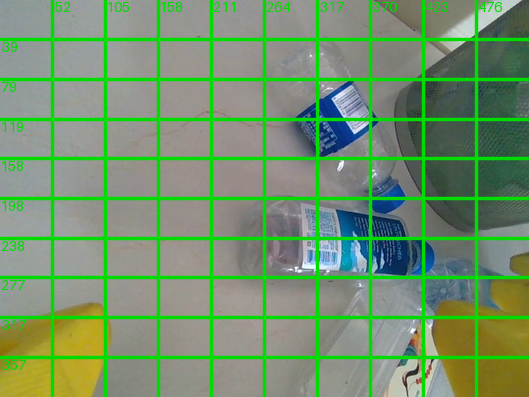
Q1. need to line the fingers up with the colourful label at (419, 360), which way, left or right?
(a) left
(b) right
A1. (b) right

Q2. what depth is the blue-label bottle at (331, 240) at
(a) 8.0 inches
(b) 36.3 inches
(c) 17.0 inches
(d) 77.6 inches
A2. (a) 8.0 inches

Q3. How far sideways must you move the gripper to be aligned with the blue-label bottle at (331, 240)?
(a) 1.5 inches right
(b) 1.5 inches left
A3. (a) 1.5 inches right

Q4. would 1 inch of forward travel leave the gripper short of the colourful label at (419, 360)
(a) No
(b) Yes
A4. (b) Yes

